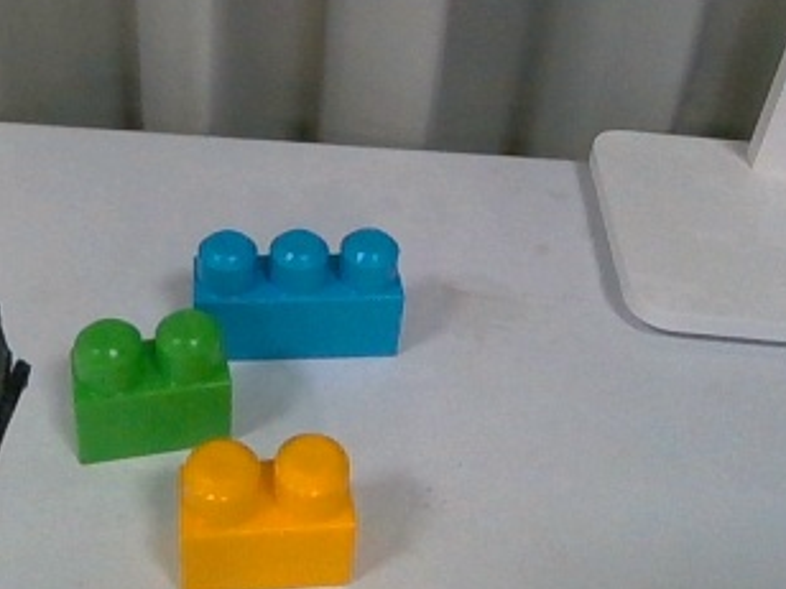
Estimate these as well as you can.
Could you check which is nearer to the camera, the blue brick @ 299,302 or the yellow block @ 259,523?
The yellow block.
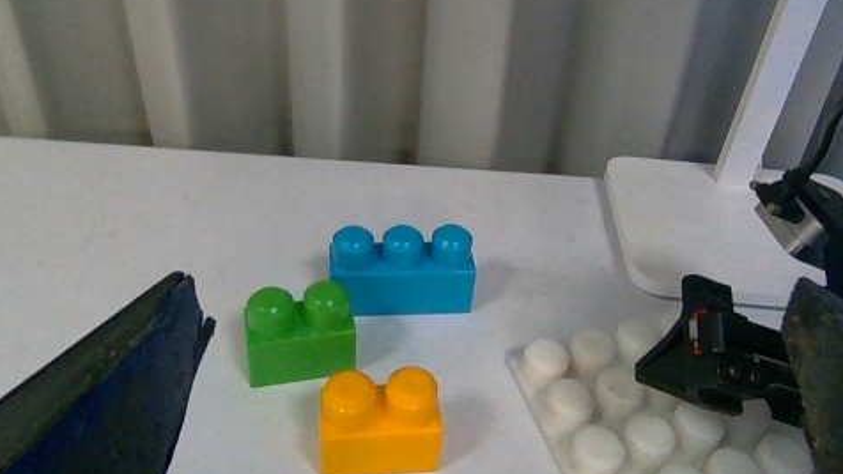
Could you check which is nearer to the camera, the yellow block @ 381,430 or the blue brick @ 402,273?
The yellow block.
